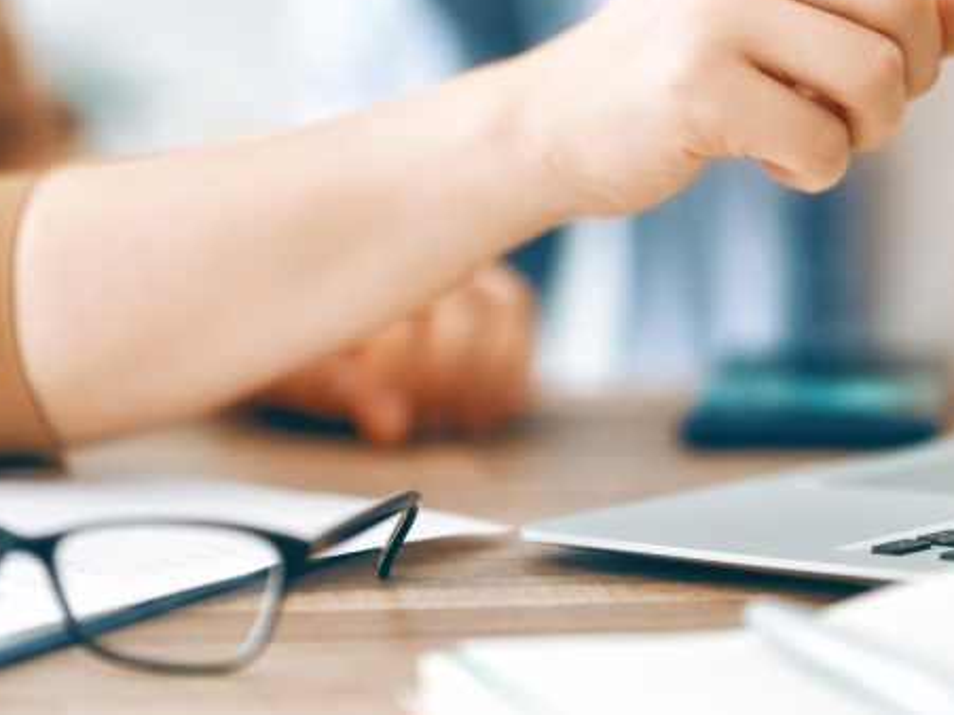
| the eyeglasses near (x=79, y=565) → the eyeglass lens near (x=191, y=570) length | 1.1 inches |
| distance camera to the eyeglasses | 29.5 inches |
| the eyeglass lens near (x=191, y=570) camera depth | 29.4 inches |
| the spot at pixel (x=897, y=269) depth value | 53.6 inches |
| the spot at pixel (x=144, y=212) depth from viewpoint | 33.1 inches |
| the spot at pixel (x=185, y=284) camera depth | 32.9 inches |
